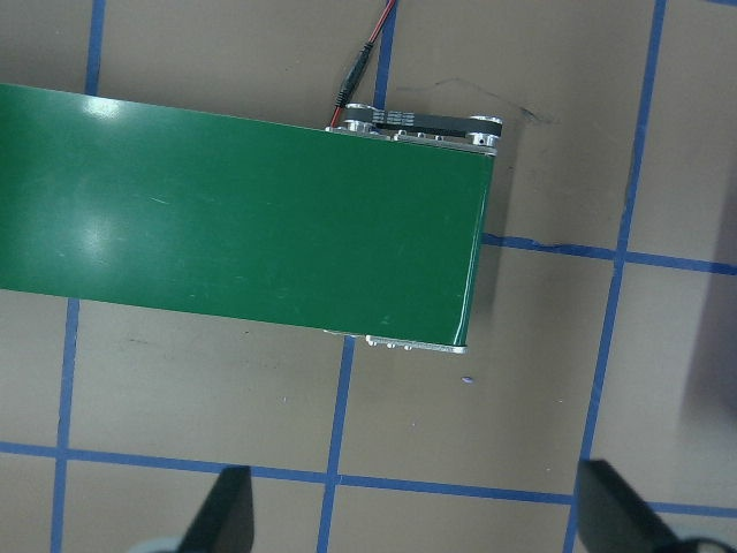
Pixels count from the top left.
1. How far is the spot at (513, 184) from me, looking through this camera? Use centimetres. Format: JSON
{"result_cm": 48}
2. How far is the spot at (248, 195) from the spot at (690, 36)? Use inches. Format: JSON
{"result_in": 16}
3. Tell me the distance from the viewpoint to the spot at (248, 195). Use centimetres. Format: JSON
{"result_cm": 40}
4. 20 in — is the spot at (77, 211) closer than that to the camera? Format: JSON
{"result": true}
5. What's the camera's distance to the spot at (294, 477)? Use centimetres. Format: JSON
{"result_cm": 50}
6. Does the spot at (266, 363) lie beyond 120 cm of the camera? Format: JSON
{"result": false}
